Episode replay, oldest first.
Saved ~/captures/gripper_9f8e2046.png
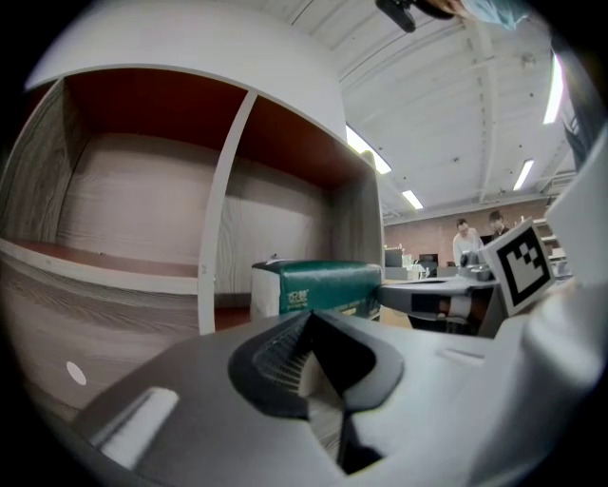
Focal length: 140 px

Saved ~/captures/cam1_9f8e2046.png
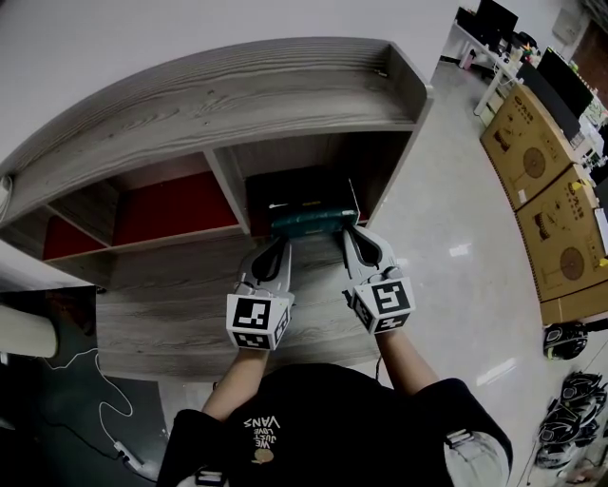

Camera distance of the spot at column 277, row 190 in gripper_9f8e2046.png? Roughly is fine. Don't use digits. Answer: twenty-eight centimetres
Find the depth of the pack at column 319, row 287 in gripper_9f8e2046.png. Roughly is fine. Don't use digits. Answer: eleven centimetres
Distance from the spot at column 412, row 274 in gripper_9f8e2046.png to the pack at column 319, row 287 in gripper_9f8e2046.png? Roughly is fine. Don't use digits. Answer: two hundred thirty-six centimetres
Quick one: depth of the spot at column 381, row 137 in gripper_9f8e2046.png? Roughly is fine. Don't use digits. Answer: one hundred sixty-eight centimetres
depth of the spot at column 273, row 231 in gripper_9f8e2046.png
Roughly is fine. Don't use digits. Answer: twenty-six centimetres
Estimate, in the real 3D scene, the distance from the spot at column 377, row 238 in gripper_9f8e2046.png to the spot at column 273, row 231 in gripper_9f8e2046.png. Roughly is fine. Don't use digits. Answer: nineteen centimetres
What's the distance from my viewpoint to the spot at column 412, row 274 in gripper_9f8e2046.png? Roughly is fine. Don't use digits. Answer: one hundred eighty-two centimetres
